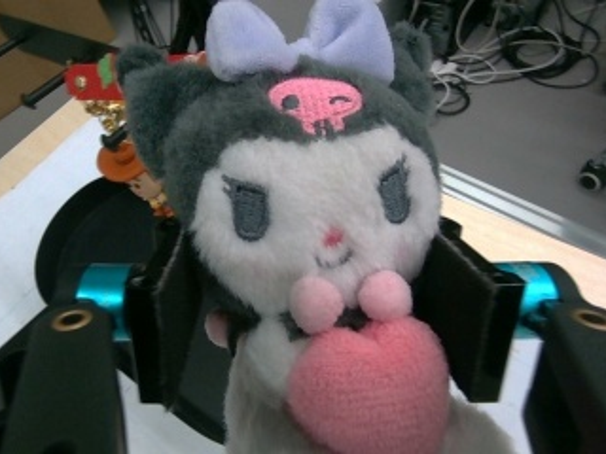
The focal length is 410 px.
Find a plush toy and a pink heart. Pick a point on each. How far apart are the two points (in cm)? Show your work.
Plush toy: at (281, 135), depth ~ 7.8 cm
Pink heart: at (370, 375), depth ~ 6.9 cm
Gap in the image plane ~ 4.5 cm
Depth gap = 7.8 - 6.9 = 0.9 cm
Straight-line distance = sqrt(gap in the image plane**2 + depth gap**2) = sqrt(4.5**2 + 0.9**2) = 4.6 cm
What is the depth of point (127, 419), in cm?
29.2
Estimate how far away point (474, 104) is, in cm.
120.1
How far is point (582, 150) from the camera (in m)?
1.049
